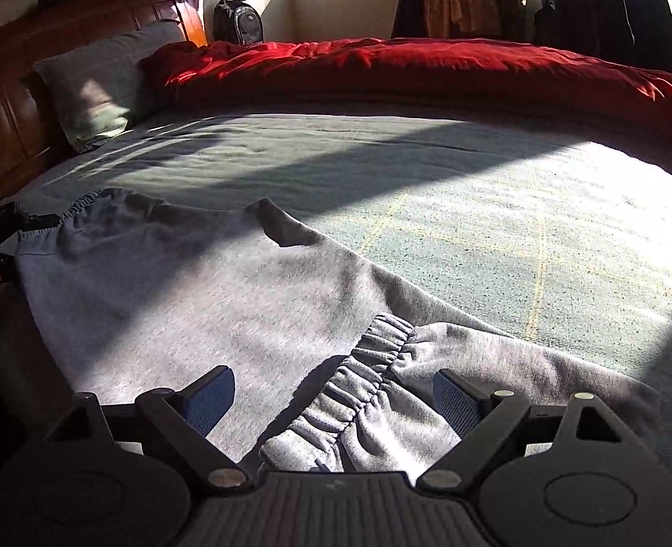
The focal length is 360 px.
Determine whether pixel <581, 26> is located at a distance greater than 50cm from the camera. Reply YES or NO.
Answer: YES
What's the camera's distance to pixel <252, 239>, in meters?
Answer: It's 0.351m away.
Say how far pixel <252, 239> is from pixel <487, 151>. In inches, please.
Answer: The distance is about 14.6in.
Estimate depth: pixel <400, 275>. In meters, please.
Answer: 0.300m from the camera.
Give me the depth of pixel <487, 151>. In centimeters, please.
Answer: Around 49.5cm.
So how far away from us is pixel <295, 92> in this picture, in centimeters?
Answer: 81.2cm or so.
